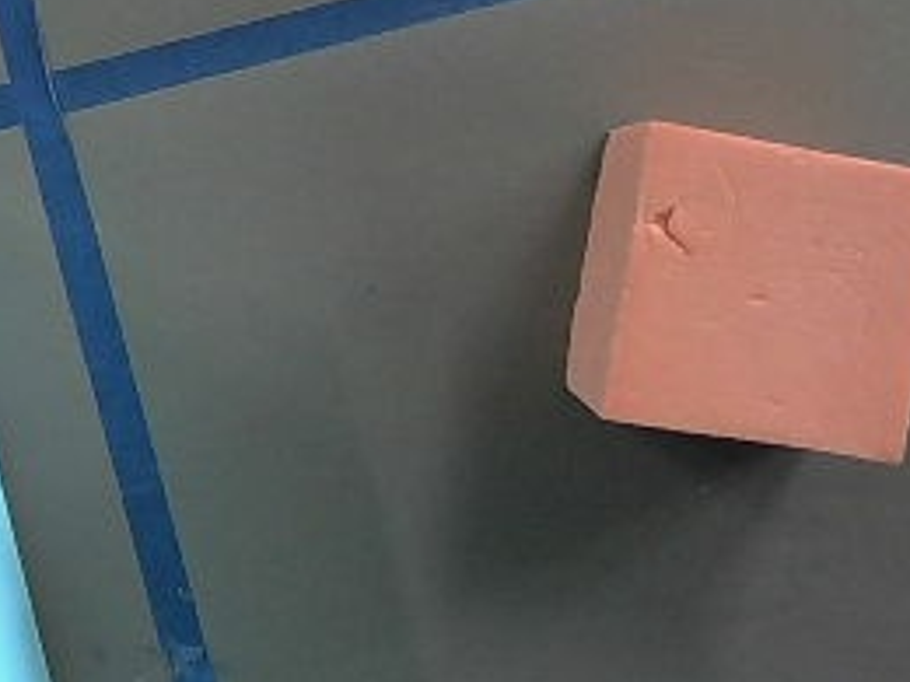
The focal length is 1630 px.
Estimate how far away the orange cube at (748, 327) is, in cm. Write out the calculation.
True size ≈ 6.0 cm
Edges: (730, 438), (780, 145)
Size in pixels = √((780 − 730)² + (438 − 145)²) = 297 px
Distance from the camera = focal length × true size ÷ size in pixels = 1630 × 6.0 ÷ 297 = 32.9 cm
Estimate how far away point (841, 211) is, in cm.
32.7
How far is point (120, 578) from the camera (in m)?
0.376
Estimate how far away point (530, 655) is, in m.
0.383
